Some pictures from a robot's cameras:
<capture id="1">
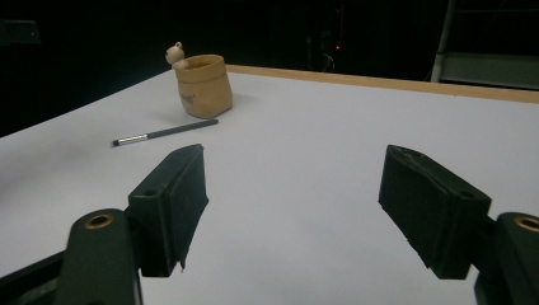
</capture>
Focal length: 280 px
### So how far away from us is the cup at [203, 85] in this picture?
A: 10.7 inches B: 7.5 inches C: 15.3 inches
C

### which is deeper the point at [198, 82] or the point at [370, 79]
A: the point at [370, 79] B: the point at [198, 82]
A

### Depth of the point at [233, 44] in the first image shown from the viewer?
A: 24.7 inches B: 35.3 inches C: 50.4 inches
C

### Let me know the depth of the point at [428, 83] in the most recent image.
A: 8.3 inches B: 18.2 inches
B

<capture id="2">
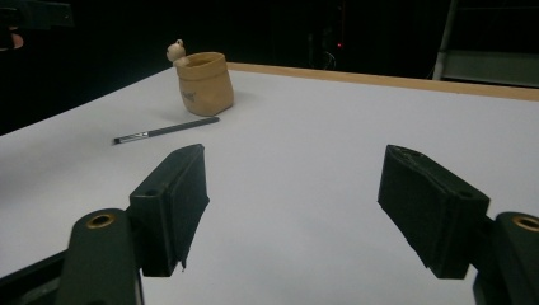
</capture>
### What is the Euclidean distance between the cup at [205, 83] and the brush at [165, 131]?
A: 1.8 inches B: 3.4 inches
B

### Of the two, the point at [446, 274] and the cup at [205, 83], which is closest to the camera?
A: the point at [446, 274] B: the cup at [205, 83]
A

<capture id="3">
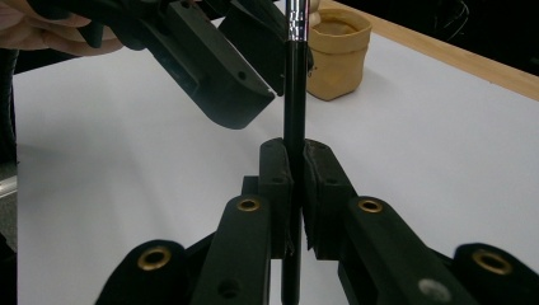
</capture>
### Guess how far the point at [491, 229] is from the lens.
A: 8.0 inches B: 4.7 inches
A

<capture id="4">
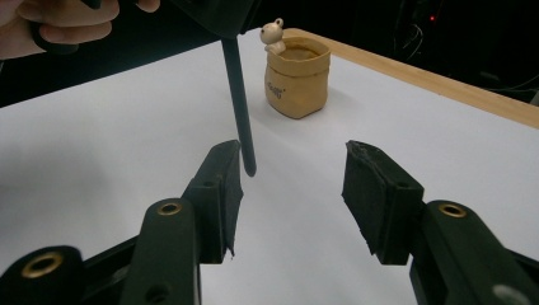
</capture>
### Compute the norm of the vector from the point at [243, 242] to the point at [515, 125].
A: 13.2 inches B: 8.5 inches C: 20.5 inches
A

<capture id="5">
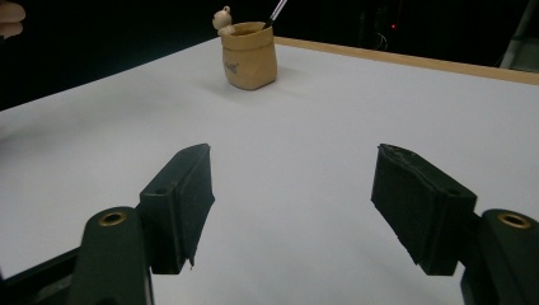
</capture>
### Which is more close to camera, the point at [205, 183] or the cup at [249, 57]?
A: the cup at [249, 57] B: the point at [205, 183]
B

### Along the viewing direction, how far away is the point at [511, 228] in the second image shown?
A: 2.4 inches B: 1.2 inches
A

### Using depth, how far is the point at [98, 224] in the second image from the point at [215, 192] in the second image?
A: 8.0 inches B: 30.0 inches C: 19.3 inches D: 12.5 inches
A

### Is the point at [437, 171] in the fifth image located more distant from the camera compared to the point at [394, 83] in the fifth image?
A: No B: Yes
A

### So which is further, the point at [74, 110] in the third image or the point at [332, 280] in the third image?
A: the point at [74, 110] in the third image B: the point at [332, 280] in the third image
A

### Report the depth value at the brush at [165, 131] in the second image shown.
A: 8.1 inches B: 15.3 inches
B

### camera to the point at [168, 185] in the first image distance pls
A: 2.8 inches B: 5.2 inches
A

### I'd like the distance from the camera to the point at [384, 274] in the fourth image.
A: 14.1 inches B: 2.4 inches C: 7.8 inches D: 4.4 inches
C

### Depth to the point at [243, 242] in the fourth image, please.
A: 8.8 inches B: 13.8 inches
A

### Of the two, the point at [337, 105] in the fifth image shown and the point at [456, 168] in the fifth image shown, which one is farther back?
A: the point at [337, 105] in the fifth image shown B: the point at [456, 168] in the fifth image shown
A

